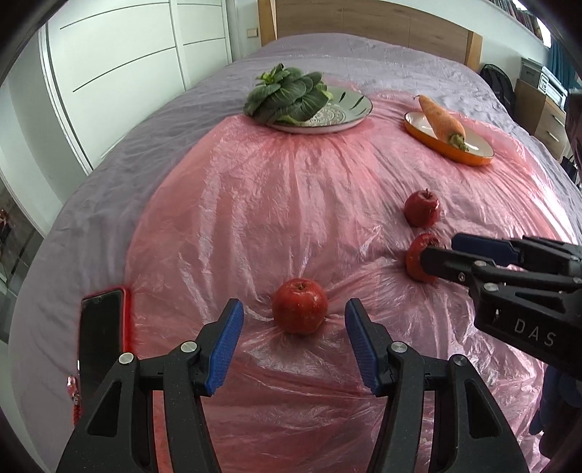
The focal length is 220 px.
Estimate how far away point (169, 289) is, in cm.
14.0
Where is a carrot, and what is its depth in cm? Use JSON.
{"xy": [447, 128], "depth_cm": 23.4}
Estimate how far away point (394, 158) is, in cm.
22.1
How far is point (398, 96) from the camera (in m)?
0.341
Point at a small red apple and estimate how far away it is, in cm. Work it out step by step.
Location: (300, 302)
Edge pixels: (272, 302), (327, 310)
Size in pixels = √((327 − 272)² + (310 − 302)²) = 56 px
Real size ≈ 3.1 cm
Depth = focal length × real size ÷ size in pixels = 220 × 3.1 ÷ 56 = 12.2 cm
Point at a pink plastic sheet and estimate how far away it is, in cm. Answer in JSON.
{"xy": [259, 207], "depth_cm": 17.2}
